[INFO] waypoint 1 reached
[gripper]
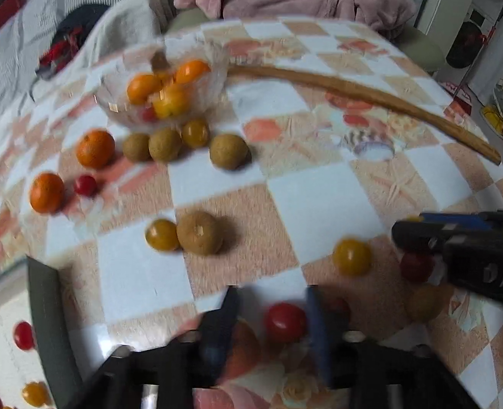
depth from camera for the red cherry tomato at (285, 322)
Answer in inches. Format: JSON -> {"result_in": 4.1}
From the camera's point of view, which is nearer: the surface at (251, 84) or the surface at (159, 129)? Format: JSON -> {"result": "surface at (159, 129)"}
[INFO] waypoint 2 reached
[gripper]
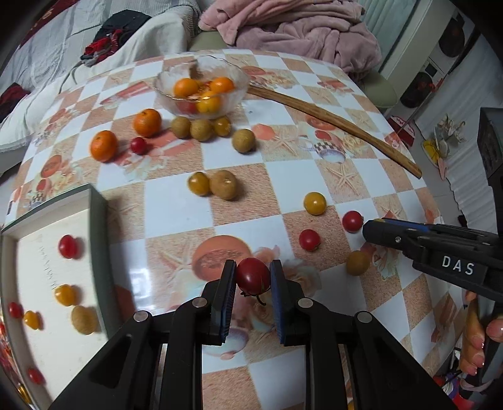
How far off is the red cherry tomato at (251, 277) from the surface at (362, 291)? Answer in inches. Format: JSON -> {"result_in": 5.5}
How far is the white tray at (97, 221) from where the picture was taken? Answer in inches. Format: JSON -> {"result_in": 5.4}
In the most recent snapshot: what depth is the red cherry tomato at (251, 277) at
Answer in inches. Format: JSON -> {"result_in": 4.2}
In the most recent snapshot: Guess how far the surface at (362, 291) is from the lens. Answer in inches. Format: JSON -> {"result_in": 6.7}
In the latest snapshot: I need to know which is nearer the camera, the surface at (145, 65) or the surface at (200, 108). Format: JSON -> {"result": "surface at (200, 108)"}
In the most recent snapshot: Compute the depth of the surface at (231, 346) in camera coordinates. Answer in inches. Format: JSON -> {"result_in": 5.3}
